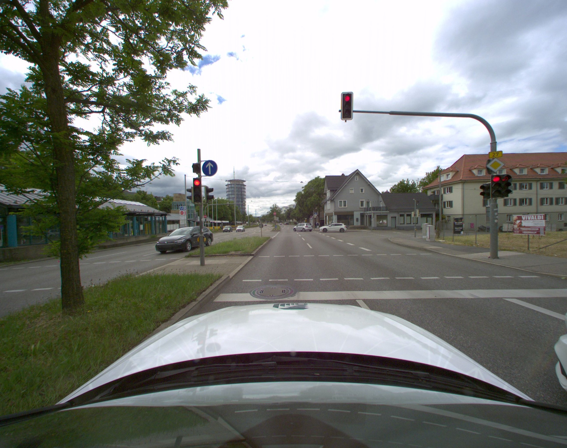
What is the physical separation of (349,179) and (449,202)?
2055cm

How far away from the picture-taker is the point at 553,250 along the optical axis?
8785 millimetres

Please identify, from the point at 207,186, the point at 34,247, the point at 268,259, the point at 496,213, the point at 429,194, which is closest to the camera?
the point at 207,186

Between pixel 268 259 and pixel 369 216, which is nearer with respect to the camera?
pixel 268 259

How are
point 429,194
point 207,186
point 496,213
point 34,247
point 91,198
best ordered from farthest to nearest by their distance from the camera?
point 429,194, point 496,213, point 34,247, point 207,186, point 91,198

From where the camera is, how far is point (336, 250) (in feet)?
38.0

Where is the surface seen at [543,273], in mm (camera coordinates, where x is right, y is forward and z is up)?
(7407, 6129, -1439)

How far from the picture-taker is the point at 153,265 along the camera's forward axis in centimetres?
849

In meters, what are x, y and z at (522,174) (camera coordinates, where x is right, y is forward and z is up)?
(43.87, 39.68, 8.83)

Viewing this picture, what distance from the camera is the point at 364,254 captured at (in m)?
10.1

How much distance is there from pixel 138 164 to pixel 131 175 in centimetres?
22

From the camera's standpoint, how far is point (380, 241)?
56.5ft

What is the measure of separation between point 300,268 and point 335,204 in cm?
3773

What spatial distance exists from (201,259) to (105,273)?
3.13 m

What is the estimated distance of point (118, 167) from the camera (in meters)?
4.07

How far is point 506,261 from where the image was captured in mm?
7664

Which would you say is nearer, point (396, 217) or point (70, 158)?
point (70, 158)

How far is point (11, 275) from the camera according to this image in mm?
4417

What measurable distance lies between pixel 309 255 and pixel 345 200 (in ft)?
117

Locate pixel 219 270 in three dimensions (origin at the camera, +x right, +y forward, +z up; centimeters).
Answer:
(-218, 684, -153)

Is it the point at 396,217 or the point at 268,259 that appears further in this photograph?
the point at 396,217

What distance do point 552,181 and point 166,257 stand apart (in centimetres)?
6310

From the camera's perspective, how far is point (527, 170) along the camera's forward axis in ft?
131
